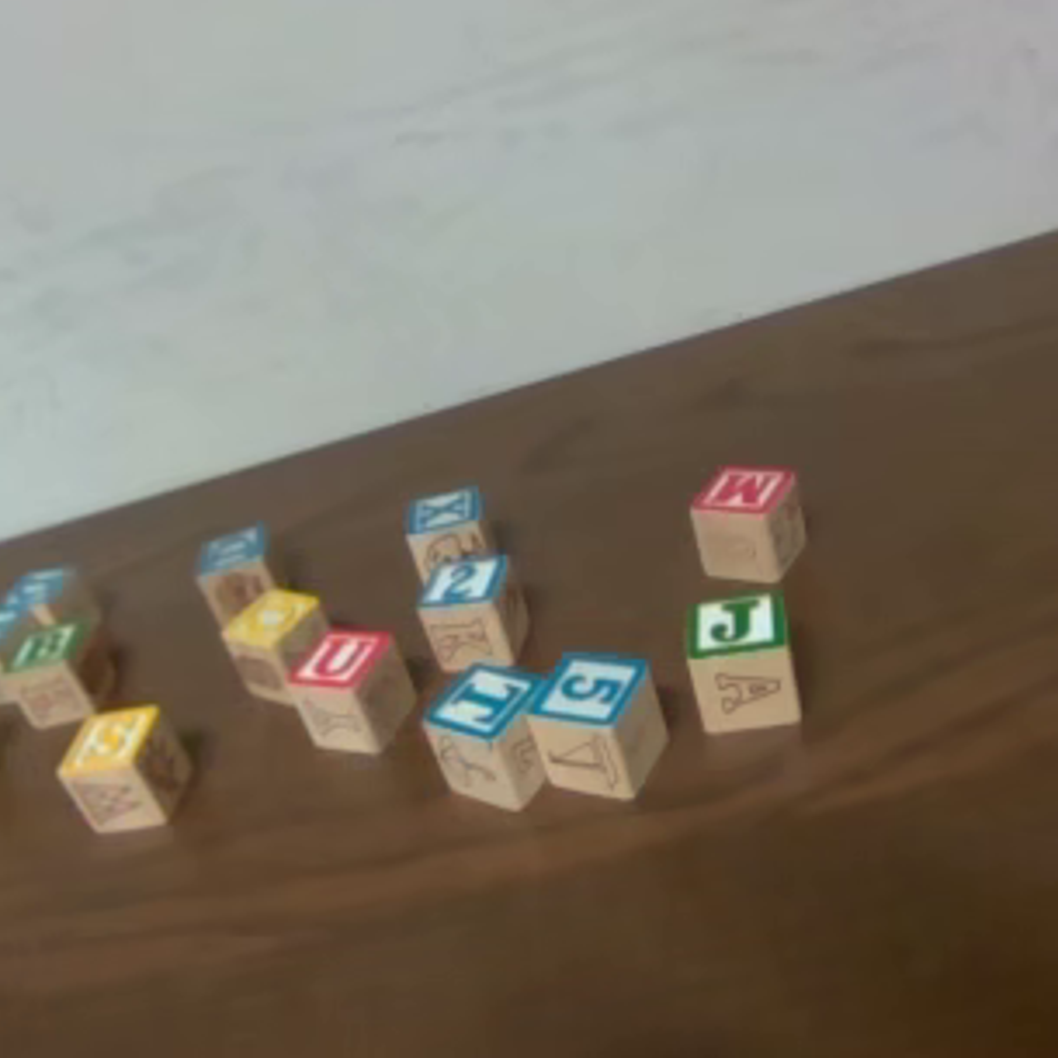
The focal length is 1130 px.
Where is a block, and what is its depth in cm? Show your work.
Location: (751, 529)
Edges: (695, 525), (803, 525)
Apparent span = 803 − 695 = 108 px
True span ≈ 3.9 cm
Distance = focal length × true span ÷ apparent span = 1130 × 3.9 ÷ 108 = 40.8 cm
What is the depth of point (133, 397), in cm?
61.4
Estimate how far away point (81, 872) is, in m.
0.384
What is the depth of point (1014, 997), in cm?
25.3
